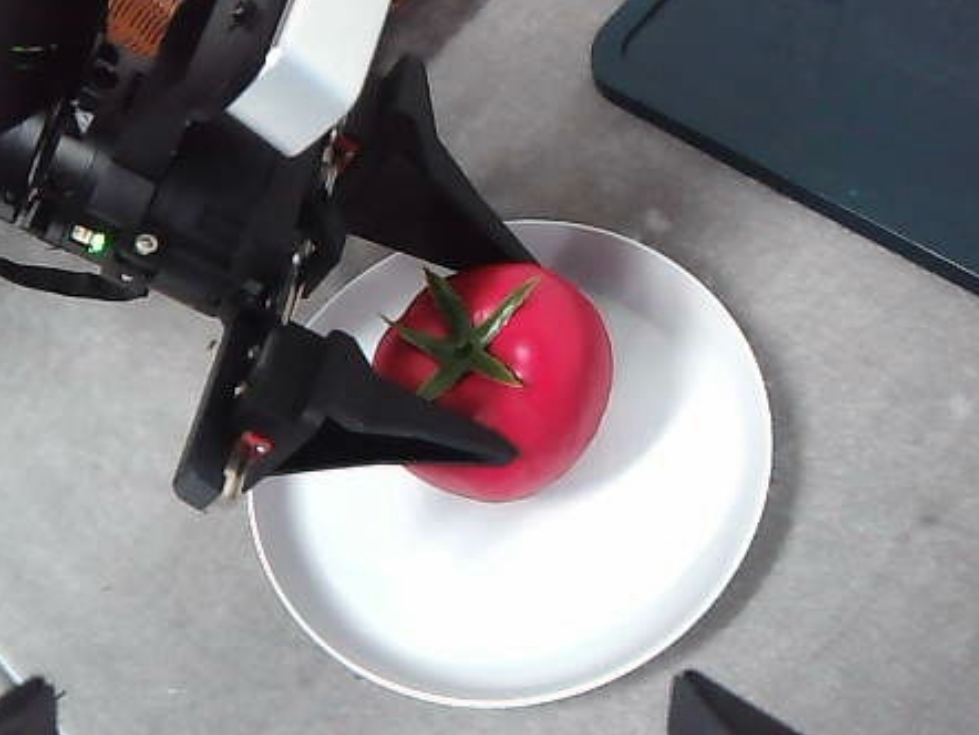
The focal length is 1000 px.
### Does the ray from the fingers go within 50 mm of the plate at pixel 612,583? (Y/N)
N

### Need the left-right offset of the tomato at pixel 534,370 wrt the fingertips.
About 52 mm right.

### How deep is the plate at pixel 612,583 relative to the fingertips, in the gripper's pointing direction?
196 mm.

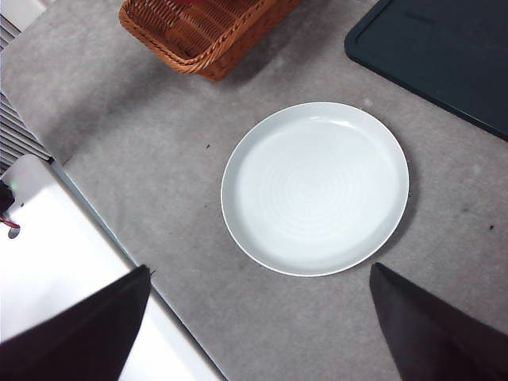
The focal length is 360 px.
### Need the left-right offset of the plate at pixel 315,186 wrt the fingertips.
About 56 mm right.

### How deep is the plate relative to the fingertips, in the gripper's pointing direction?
238 mm.

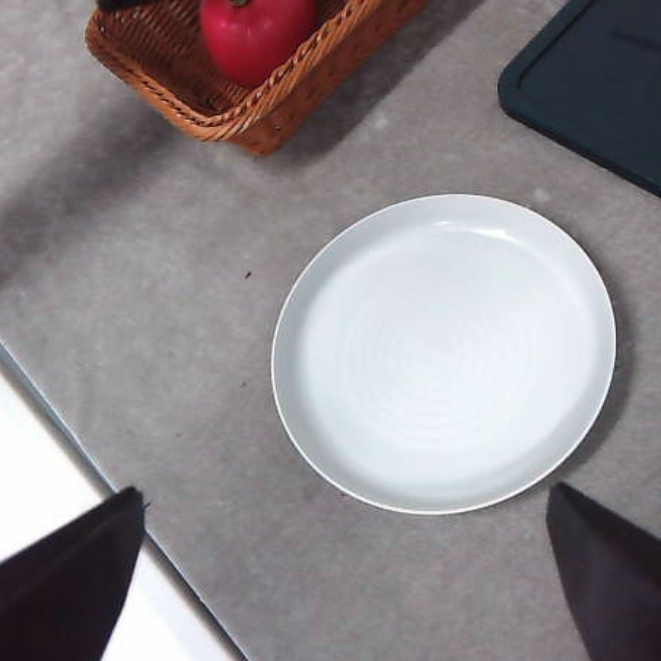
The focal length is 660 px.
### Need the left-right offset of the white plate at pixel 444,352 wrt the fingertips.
About 55 mm right.

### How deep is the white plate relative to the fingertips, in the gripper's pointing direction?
237 mm.

